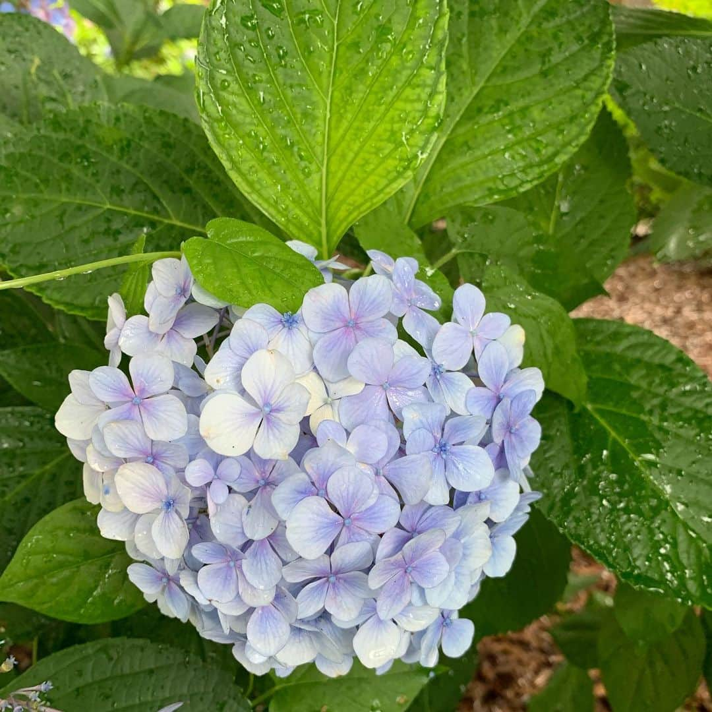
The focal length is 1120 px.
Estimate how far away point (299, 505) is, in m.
0.306
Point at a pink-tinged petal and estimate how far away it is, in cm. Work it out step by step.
Position in the image: (229, 424)
Edges: (221, 393), (238, 454)
Apparent size = √((238 - 221)² + (454 - 393)²) = 63 px
Actual size ≈ 1.7 cm
Distance from the camera = focal length × actual size / apparent size = 1120 × 1.7 / 63 = 30.2 cm
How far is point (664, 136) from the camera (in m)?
0.453
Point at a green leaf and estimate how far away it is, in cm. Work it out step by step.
Position in the image: (585, 215)
Edges: (564, 306), (607, 113)
Apparent size = √((607 - 564)² + (306 - 113)²) = 198 px
Actual size ≈ 8.7 cm
Distance from the camera = focal length × actual size / apparent size = 1120 × 8.7 / 198 = 49.2 cm
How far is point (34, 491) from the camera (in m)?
0.457
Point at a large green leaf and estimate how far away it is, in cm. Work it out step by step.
Position in the image: (538, 330)
Edges: (492, 265), (584, 394)
Apparent size = √((584 - 492)² + (394 - 265)²) = 158 px
Actual size ≈ 5.4 cm
Distance from the camera = focal length × actual size / apparent size = 1120 × 5.4 / 158 = 38.3 cm
